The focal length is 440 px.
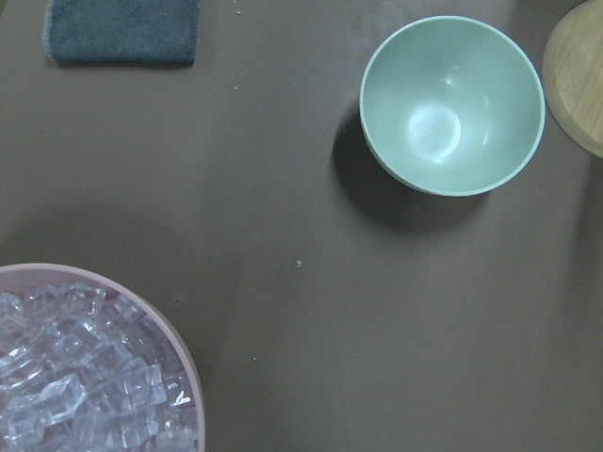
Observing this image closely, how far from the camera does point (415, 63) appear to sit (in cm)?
34.9

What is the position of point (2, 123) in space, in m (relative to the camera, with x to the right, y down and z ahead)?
(-0.249, -0.084, 0.360)

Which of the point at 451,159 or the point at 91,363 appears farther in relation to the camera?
the point at 451,159

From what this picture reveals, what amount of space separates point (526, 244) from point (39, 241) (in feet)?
1.302

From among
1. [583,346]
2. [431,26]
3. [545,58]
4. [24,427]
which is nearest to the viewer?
[24,427]

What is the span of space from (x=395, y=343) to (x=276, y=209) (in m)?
0.144

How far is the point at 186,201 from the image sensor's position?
357 mm

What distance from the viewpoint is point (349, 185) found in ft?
1.186

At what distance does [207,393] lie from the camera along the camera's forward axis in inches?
13.36

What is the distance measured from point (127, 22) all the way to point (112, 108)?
0.240ft

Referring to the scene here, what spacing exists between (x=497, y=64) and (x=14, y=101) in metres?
0.391

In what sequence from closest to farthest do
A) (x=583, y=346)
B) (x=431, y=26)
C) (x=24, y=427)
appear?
(x=24, y=427) → (x=431, y=26) → (x=583, y=346)

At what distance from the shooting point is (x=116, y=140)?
14.21 inches

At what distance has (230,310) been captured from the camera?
34.7 centimetres

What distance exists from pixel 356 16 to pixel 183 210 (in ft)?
0.734

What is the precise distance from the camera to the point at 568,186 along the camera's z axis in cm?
36.6

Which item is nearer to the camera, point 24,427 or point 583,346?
point 24,427

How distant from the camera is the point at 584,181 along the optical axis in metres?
0.367

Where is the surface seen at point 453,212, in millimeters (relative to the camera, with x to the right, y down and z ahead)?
(125, -10, 361)

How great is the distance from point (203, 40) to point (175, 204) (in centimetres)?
14.3

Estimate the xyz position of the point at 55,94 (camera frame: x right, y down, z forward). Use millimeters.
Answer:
(-207, -109, 364)

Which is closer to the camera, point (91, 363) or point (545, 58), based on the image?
point (91, 363)

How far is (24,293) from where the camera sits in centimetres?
27.9
